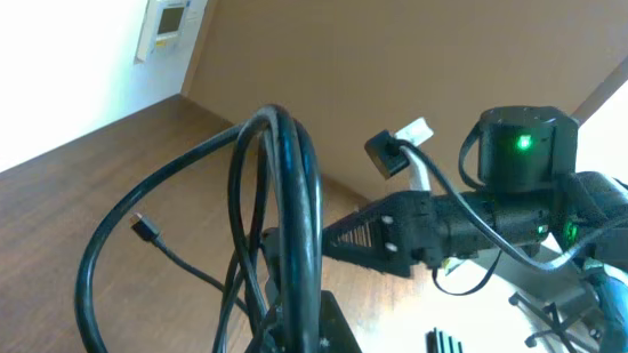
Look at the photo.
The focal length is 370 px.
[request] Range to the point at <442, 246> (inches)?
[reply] 12.5 inches
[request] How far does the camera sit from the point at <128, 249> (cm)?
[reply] 53.7 centimeters
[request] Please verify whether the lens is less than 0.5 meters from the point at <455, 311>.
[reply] no
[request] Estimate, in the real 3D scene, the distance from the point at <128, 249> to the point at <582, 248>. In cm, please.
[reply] 54.7 centimeters
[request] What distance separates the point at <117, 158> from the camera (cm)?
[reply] 67.8 centimeters
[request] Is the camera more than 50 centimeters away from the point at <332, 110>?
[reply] yes
